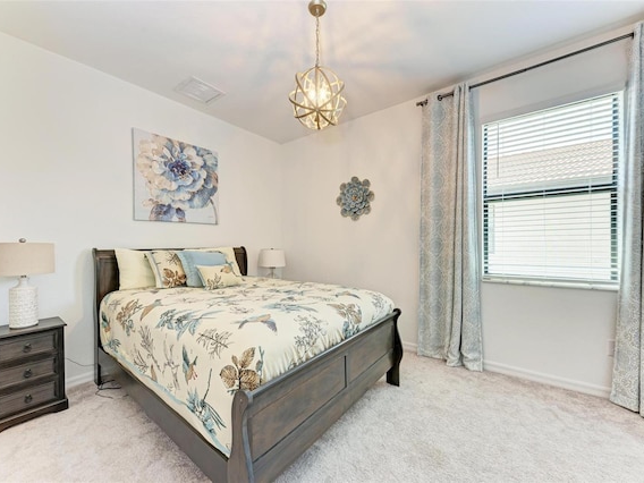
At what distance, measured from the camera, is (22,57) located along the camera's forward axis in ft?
7.08

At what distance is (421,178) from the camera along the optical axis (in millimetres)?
3090

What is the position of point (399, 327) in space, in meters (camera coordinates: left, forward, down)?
(-0.92, 3.38, 1.02)

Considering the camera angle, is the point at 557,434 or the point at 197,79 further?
the point at 197,79

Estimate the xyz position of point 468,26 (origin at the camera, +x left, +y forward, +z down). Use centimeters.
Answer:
(-111, 218, -163)

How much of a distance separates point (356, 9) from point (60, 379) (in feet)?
11.1

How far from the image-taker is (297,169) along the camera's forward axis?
431 cm

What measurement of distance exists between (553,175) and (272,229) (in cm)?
338

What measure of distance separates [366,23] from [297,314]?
214 cm

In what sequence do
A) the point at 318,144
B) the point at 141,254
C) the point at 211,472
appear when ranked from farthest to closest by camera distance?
the point at 318,144
the point at 141,254
the point at 211,472

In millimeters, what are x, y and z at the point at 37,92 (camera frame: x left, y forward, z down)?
(2349, 2235, -1230)

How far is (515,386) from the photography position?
2428 millimetres

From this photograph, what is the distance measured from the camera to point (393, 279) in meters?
3.40

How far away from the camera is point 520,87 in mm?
2642

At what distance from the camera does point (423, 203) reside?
120 inches

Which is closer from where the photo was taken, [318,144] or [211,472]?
[211,472]

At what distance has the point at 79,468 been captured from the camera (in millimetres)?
1457

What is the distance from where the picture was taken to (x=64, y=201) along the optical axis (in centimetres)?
235

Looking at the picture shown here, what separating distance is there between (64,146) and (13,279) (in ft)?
3.80

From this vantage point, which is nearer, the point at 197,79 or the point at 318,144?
the point at 197,79

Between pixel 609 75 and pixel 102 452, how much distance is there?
4.37m

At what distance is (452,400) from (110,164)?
143 inches

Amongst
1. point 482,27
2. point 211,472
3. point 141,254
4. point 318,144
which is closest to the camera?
point 211,472
